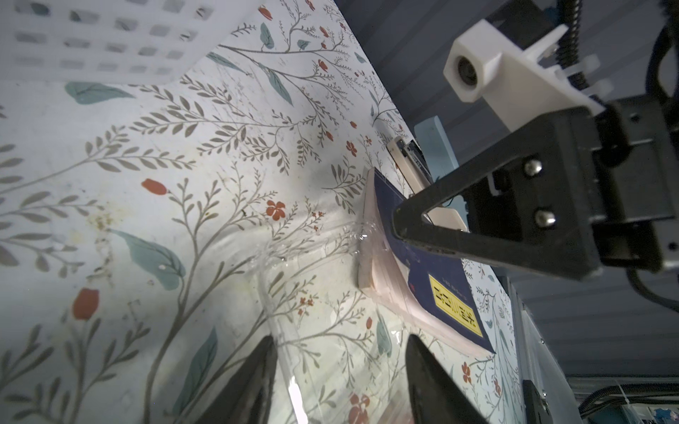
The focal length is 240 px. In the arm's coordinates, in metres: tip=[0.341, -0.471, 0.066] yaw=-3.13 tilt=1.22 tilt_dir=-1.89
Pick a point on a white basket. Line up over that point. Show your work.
White basket: at (123, 41)
Going straight down, the gripper lands at: (280, 357)
Gap right in the image ~ -0.106 m
Gap up in the image ~ 0.086 m
Image right, in the arm's axes = (cos(yaw), sin(yaw)) = (cos(-3.13), sin(-3.13)) = (-1.000, -0.012)
Image up, in the arm's axes = (-sin(yaw), cos(yaw)) = (0.012, -1.000)
Move = gap right * image right + gap up * image up = -0.106 * (-1.000, -0.012) + 0.086 * (0.012, -1.000) = (0.107, -0.085) m
Target = tip + move = (0.341, -0.471) + (0.107, -0.085) = (0.448, -0.556) m
Length of the move = sqrt(0.107**2 + (-0.085)**2) = 0.137 m
Already lined up (within 0.02 m)? 0.137 >= 0.02, so no
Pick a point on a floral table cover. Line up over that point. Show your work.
Floral table cover: at (152, 180)
Going straight down, the gripper lands at: (280, 357)
Gap right in the image ~ -0.081 m
Gap up in the image ~ 0.062 m
Image right, in the arm's axes = (cos(yaw), sin(yaw)) = (cos(-3.13), sin(-3.13)) = (-1.000, -0.012)
Image up, in the arm's axes = (-sin(yaw), cos(yaw)) = (0.012, -1.000)
Move = gap right * image right + gap up * image up = -0.081 * (-1.000, -0.012) + 0.062 * (0.012, -1.000) = (0.082, -0.061) m
Target = tip + move = (0.341, -0.471) + (0.082, -0.061) = (0.423, -0.532) m
Length of the move = sqrt(0.082**2 + (-0.061)**2) = 0.102 m
Already lined up (within 0.02 m)? 0.102 >= 0.02, so no
